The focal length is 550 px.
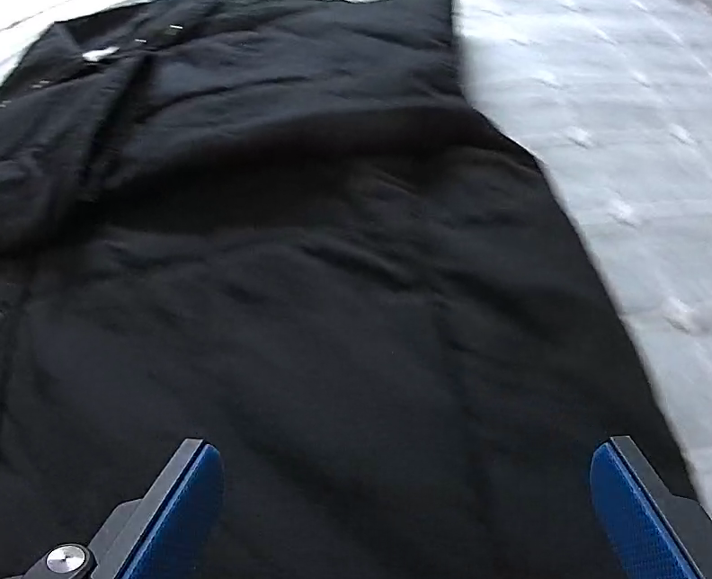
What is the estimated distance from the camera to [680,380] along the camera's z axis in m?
0.210

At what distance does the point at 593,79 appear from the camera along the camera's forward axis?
0.363 metres

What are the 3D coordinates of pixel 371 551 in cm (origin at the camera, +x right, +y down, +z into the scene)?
(0.4, 8.8, 17.3)

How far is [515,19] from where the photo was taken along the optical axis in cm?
43.8

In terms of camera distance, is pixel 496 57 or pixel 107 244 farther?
pixel 496 57

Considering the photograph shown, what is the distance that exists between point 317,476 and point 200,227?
154mm

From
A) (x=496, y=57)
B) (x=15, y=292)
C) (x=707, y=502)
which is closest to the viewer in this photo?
(x=707, y=502)

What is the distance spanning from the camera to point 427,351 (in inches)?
8.65

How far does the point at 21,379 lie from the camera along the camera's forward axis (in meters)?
0.249

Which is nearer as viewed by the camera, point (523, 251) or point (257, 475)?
point (257, 475)

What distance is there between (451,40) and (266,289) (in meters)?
0.232

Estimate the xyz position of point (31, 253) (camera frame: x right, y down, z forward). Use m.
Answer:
(-0.204, -0.023, 0.306)

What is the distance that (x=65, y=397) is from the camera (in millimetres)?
236

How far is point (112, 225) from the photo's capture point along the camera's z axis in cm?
30.5

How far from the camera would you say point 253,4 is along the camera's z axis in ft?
1.488

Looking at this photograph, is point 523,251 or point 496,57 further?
point 496,57

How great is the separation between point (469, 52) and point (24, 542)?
0.434 meters

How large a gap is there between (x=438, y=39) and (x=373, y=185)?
0.492ft

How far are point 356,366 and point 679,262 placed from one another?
17.3 centimetres

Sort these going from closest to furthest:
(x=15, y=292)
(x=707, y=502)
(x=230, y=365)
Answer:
(x=707, y=502) < (x=230, y=365) < (x=15, y=292)

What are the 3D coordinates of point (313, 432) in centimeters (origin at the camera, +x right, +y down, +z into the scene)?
(-1.7, 5.4, 20.6)

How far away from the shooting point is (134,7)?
0.548 m

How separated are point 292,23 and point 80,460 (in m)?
0.353
